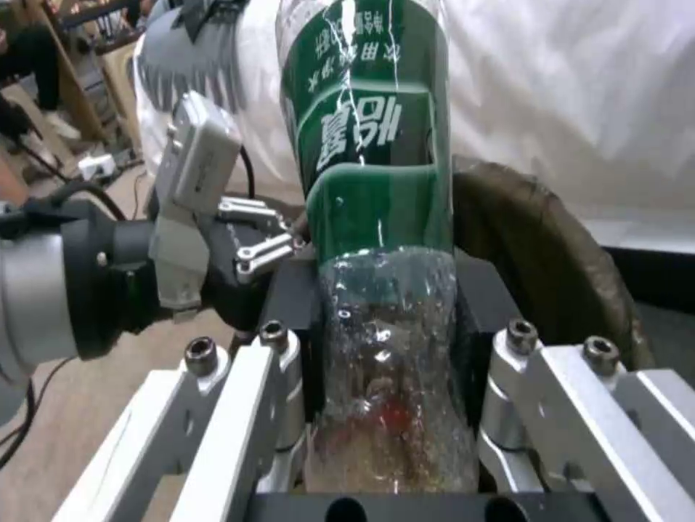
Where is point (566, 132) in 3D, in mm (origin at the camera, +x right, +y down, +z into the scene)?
(229, -101, 365)

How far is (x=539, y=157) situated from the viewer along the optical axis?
0.39 meters

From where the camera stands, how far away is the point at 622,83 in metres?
0.32

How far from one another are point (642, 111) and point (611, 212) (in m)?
0.08

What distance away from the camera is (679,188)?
0.32 m

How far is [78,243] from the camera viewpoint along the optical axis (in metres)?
0.24

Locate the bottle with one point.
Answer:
(376, 240)

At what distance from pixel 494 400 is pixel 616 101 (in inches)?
13.86

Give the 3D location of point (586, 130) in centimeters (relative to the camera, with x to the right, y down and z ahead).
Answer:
(24.1, -9.9, 35.3)

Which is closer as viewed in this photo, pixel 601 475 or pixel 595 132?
pixel 601 475

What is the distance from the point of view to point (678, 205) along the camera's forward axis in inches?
12.95

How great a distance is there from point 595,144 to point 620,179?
1.46 inches

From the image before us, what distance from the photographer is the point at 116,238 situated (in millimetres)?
262

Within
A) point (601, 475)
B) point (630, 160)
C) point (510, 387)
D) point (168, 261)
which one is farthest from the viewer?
point (630, 160)

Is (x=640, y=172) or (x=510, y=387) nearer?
(x=510, y=387)

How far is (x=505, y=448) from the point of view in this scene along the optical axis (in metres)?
0.09

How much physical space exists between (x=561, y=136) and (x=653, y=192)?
92 millimetres

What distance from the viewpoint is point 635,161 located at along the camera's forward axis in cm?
33.8
